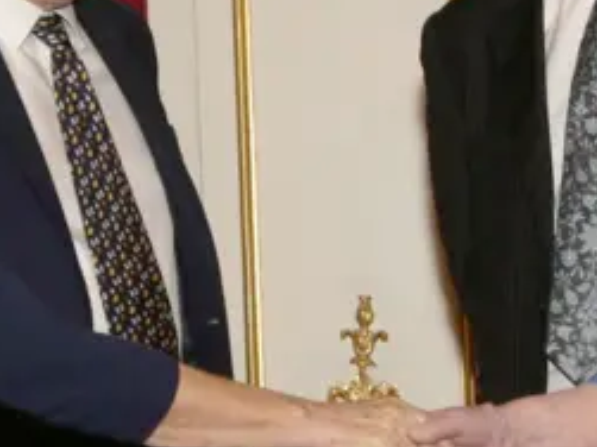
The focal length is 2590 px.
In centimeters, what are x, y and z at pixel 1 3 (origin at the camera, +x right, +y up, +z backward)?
(-49, 36, -431)

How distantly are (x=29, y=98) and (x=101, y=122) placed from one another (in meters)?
0.13

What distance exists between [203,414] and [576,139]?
3.34 feet

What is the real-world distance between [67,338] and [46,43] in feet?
3.37

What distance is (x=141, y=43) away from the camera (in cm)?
455

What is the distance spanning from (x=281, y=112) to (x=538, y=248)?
4.79ft

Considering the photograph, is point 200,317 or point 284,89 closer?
point 200,317

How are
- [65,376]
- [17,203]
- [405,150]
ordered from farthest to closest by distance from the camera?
[405,150], [17,203], [65,376]

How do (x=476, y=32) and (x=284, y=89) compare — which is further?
(x=284, y=89)

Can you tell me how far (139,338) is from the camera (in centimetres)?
415

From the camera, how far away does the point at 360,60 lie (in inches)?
221

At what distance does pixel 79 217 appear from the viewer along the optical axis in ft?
13.6

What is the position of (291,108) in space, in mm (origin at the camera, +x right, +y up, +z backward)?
(-16, 251, -5627)

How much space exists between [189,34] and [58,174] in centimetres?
148

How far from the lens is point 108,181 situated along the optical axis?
4221 millimetres

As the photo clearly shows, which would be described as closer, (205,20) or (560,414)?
(560,414)

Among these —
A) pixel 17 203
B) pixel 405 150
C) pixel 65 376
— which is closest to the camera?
pixel 65 376

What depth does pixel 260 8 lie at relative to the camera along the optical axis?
562cm

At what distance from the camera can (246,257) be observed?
559cm

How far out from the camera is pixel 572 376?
13.5ft

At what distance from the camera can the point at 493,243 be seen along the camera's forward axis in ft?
14.3

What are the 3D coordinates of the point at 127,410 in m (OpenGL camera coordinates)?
(-0.23, -0.25, -3.44)

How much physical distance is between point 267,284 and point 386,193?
0.32 meters
